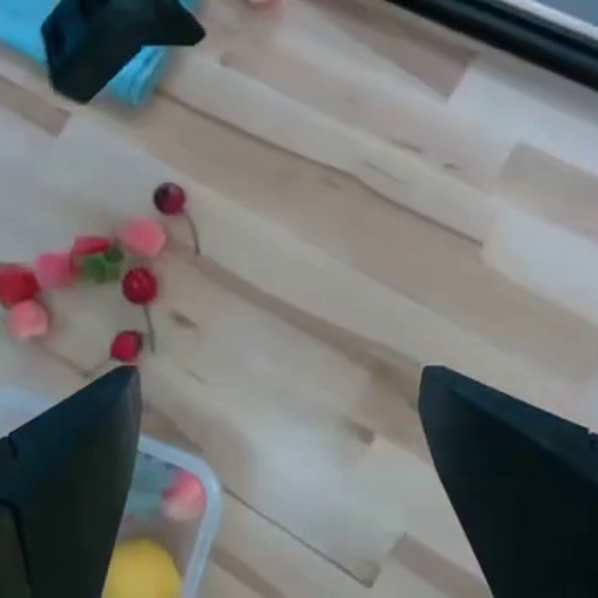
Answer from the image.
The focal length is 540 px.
In the camera's view, would moving the gripper a little to the right bring it sideways nearer to the red cherry seen at x=127, y=343?
=> no
Scanning this photo from top to bottom, which of the red berry seen at x=168, y=196 or the red cherry seen at x=127, y=343 do you reach last?
=> the red cherry
With pixel x increasing to the right, is the image centre's x minus the red cherry seen at x=127, y=343's x-coordinate positive or negative?
=> positive
